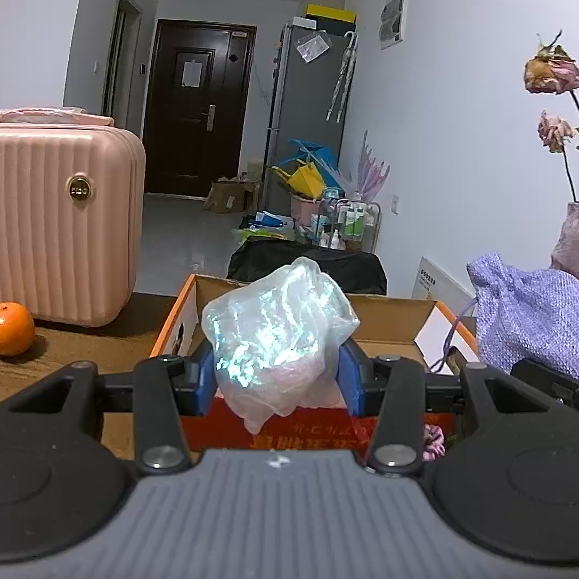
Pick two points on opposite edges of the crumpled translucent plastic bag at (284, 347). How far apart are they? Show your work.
Actual span ≈ 5.1 cm
Endpoints: (253, 282), (313, 408)
Span in the image = √((313 - 253)² + (408 - 282)²) = 140 px
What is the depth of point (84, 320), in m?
0.43
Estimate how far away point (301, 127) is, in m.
2.93
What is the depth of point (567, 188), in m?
0.80
